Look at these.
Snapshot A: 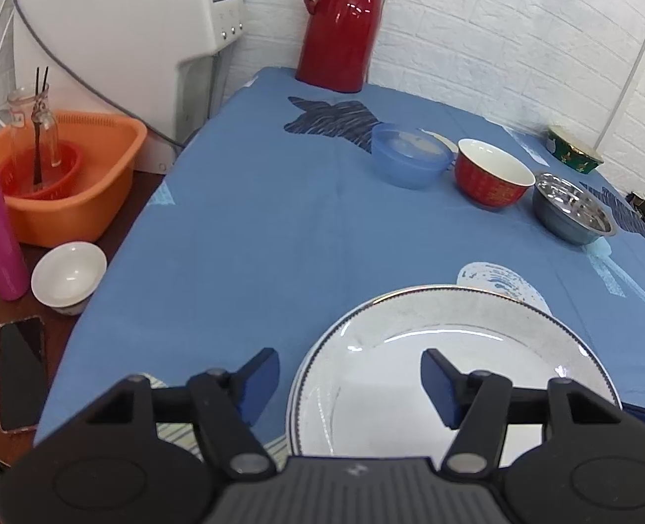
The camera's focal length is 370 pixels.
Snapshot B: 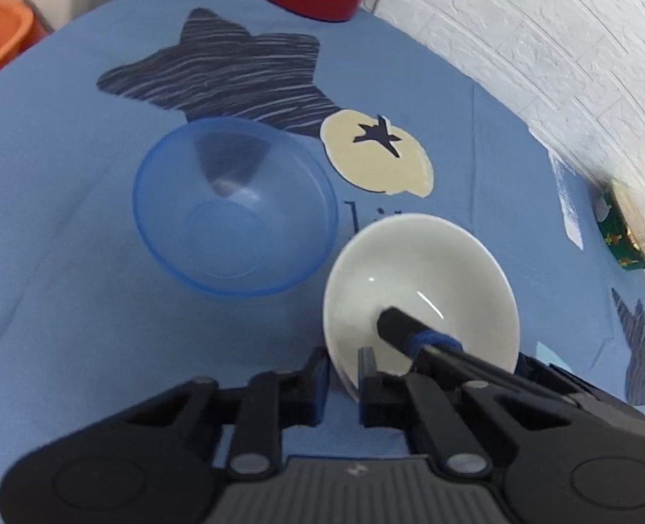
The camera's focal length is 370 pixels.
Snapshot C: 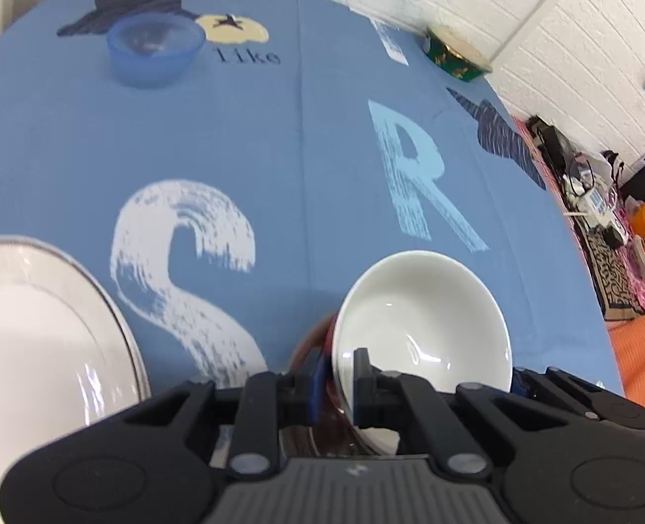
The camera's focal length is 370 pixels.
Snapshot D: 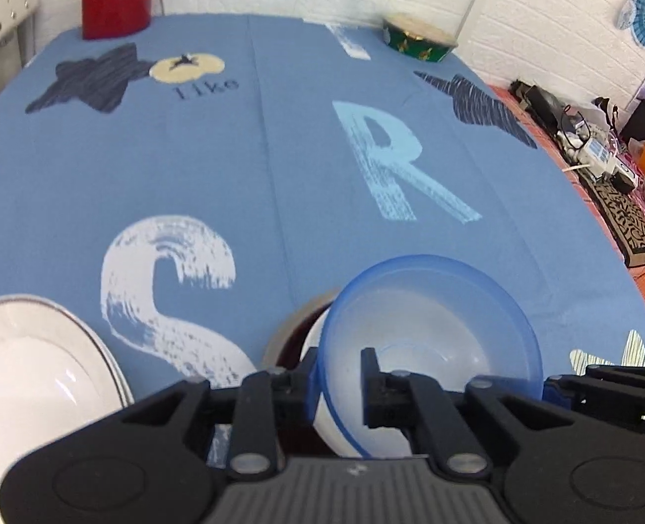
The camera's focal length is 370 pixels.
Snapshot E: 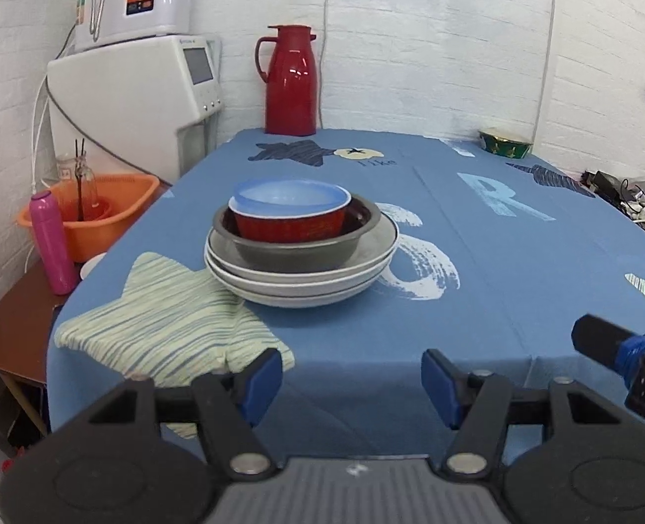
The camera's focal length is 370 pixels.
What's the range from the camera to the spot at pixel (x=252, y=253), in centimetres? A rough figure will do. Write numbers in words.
Twenty-eight centimetres.
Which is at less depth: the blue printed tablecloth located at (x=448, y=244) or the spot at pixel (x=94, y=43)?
The blue printed tablecloth located at (x=448, y=244).
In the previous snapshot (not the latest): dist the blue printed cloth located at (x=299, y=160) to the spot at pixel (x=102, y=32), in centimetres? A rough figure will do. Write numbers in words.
Forty-nine centimetres.
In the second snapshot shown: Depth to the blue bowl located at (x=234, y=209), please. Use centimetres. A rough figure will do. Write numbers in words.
Twenty-two centimetres.
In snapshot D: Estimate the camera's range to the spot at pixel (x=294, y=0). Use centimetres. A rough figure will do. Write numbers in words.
Sixty-two centimetres.
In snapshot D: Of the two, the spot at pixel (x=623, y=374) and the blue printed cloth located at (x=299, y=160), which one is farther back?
The blue printed cloth located at (x=299, y=160).
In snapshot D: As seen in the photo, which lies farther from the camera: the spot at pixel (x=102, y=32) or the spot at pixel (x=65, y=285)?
The spot at pixel (x=102, y=32).
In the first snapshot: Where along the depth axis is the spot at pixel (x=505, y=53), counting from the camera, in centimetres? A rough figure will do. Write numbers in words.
Sixty-seven centimetres.
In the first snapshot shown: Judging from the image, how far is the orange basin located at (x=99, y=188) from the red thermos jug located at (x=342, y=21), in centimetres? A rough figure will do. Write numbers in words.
Forty-nine centimetres.
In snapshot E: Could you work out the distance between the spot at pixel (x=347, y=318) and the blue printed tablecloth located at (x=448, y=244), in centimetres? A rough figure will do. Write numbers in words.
Nineteen centimetres.
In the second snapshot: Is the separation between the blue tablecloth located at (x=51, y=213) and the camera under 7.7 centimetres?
No.
